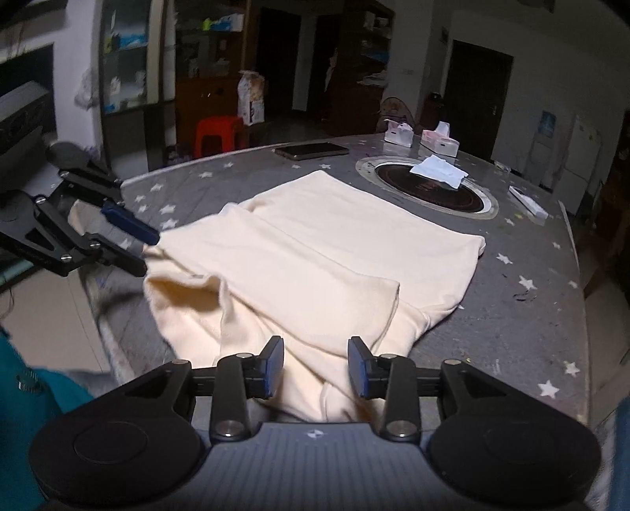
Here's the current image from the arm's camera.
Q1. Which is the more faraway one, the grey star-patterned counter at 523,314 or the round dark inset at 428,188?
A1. The round dark inset.

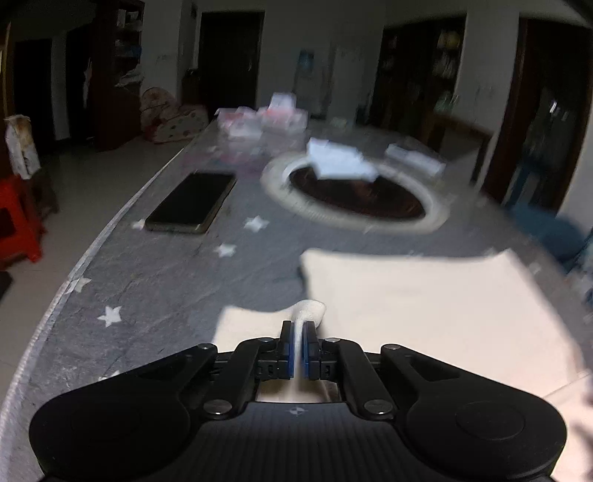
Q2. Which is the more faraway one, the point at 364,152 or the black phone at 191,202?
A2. The point at 364,152.

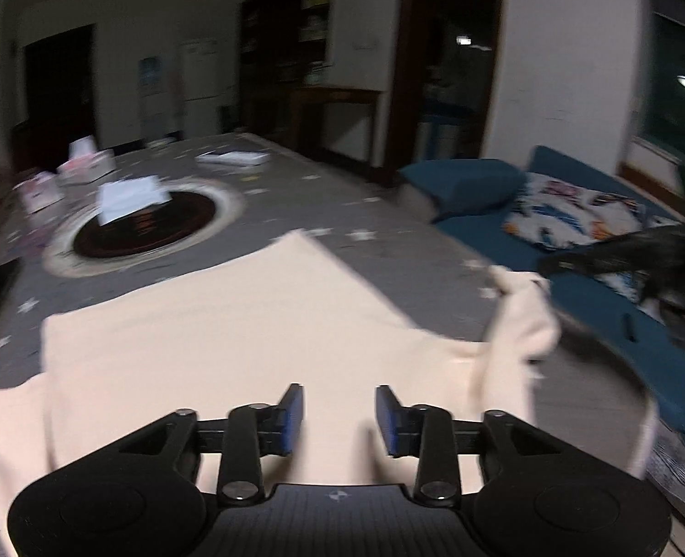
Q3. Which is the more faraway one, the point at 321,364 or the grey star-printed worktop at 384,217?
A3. The grey star-printed worktop at 384,217.

